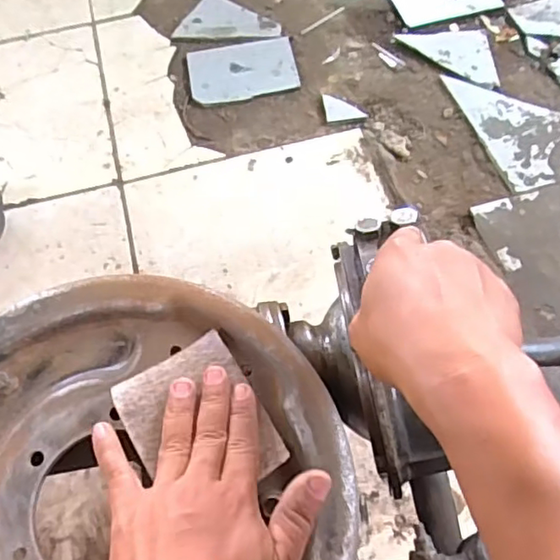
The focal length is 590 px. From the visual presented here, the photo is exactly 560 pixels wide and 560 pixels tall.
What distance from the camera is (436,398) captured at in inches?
9.80

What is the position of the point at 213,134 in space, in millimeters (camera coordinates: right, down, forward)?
(-108, -235, 962)

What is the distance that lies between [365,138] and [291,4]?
1.065ft

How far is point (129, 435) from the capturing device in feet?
1.236

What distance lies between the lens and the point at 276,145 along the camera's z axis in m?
0.954

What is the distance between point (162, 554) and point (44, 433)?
0.438 ft

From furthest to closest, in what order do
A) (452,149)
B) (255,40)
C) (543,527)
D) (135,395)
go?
(255,40) → (452,149) → (135,395) → (543,527)

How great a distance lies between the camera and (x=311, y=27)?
41.29 inches

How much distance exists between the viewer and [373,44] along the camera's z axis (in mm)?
1031

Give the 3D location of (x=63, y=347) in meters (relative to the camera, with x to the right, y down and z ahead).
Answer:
(-0.151, 0.047, 0.412)

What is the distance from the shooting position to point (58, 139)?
96.9 centimetres

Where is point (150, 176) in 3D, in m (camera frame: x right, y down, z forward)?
(-0.204, -0.163, 0.932)

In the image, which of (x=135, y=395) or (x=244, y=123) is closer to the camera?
(x=135, y=395)

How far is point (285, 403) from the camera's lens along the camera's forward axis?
1.266ft

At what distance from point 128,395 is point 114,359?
36 millimetres

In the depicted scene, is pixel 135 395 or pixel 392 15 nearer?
pixel 135 395

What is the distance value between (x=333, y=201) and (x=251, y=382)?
0.554 meters

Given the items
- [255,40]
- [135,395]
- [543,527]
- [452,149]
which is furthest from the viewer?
[255,40]

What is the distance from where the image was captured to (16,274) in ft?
2.818

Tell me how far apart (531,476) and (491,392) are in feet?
0.113

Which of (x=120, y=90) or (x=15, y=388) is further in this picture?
(x=120, y=90)

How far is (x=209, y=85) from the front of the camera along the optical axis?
0.994 m
